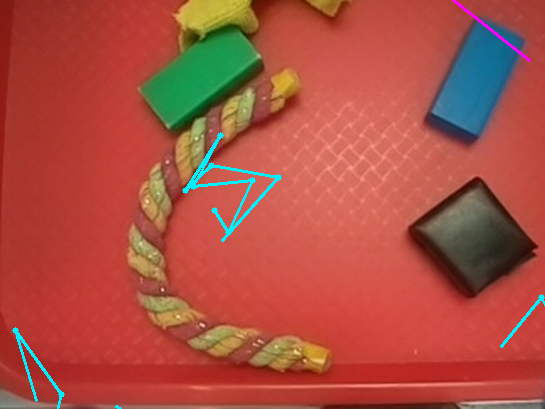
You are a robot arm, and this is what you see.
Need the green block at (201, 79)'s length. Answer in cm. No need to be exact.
roughly 6 cm
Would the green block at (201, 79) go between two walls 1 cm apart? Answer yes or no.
no
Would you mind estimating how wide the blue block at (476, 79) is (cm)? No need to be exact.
roughly 3 cm
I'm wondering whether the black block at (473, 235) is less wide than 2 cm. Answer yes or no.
no
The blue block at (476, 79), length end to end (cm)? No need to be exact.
roughly 6 cm
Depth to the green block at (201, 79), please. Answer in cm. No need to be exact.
roughly 28 cm
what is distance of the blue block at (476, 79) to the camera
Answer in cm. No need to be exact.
roughly 28 cm
